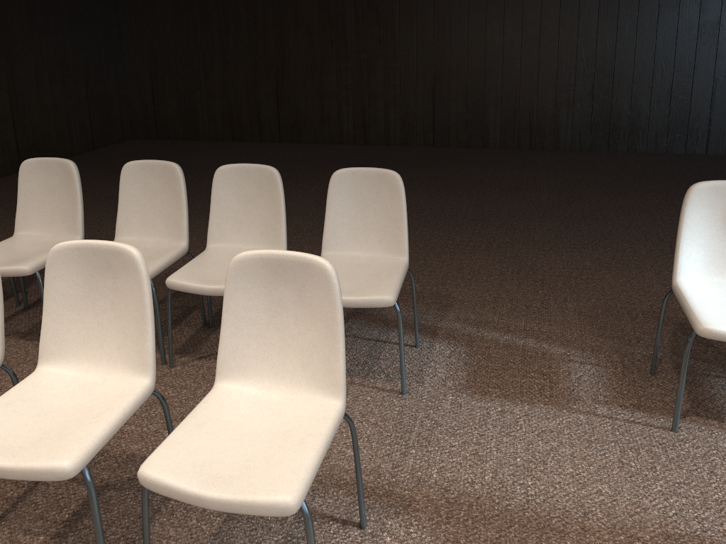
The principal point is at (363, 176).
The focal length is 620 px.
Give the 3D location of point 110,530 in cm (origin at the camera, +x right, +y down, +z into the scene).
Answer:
(-82, 115, 201)

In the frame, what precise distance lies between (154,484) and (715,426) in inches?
83.4

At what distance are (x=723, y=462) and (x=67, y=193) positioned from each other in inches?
130

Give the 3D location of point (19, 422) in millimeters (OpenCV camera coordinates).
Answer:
(-1010, 725, 1828)

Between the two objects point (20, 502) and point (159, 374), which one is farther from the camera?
point (159, 374)

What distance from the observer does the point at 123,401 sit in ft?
6.20

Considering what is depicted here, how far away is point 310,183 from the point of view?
20.9ft

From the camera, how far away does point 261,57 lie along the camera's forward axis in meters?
8.39

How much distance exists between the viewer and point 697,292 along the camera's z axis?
2551mm

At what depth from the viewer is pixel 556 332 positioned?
3212 mm

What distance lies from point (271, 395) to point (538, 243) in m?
3.02

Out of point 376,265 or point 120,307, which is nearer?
point 120,307

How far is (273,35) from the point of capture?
8.29 metres

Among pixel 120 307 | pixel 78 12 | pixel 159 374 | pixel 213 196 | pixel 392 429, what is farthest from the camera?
pixel 78 12

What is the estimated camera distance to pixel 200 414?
5.98 feet

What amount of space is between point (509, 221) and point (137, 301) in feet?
11.7

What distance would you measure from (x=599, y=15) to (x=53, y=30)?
21.5 ft

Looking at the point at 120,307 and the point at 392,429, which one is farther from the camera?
the point at 392,429

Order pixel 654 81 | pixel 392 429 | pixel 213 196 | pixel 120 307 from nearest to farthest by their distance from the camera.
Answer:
1. pixel 120 307
2. pixel 392 429
3. pixel 213 196
4. pixel 654 81

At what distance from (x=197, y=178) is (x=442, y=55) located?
3.35 meters

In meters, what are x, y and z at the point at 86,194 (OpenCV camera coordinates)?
(-2.74, 0.18, 6.15)

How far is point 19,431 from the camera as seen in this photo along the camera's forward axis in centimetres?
179

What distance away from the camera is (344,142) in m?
8.37
